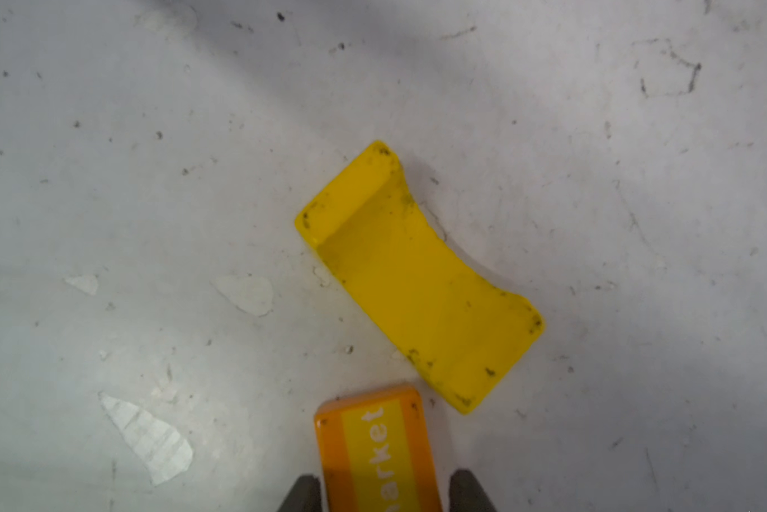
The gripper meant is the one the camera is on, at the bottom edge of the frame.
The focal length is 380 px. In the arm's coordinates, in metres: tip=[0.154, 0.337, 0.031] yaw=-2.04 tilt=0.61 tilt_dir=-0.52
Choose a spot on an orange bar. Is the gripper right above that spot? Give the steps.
Orange bar: pixel (377, 433)
Where the gripper would land: (377, 488)
Gap right in the image ≈ 0.000 m
Gap up in the image ≈ 0.013 m
Image right, in the arm's axes = (cos(yaw), sin(yaw)) = (cos(-2.04), sin(-2.04)) = (-0.452, -0.892)
Image up, in the arm's axes = (-sin(yaw), cos(yaw)) = (0.892, -0.452)
Move = gap right · image right + gap up · image up = 0.000 · (-0.452, -0.892) + 0.013 · (0.892, -0.452) = (0.012, -0.006) m
Goal = tip + move = (0.154, 0.337) + (0.012, -0.006) = (0.166, 0.331) m
Distance to move = √(0.012² + (-0.006)²) = 0.013 m
Lined up (within 0.02 m)? 0.013 < 0.02, so yes
